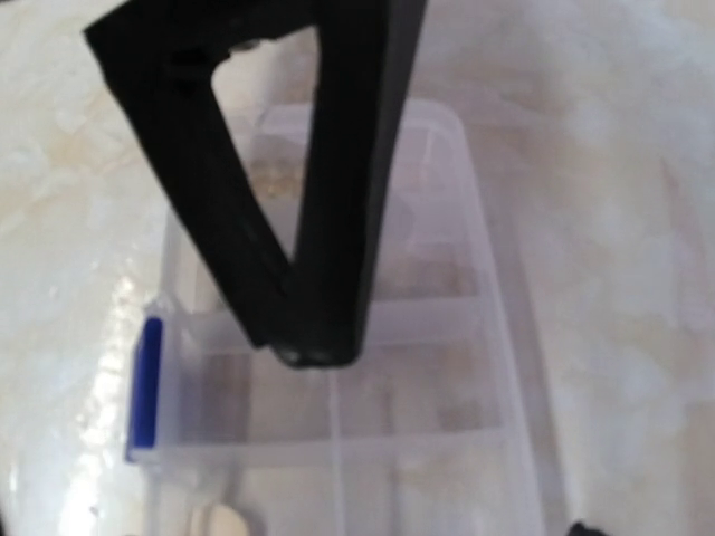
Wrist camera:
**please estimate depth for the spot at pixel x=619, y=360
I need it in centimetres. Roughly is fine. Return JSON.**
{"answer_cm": 12}

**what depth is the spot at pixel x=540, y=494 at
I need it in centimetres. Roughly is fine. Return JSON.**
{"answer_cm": 11}

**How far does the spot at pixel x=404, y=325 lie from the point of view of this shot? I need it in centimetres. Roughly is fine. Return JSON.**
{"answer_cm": 12}

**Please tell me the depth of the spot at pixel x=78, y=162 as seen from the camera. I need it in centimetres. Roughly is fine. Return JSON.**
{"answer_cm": 15}

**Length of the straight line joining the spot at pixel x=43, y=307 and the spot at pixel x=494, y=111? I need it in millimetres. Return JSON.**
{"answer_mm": 130}

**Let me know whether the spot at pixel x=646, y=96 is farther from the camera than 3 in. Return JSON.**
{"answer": true}

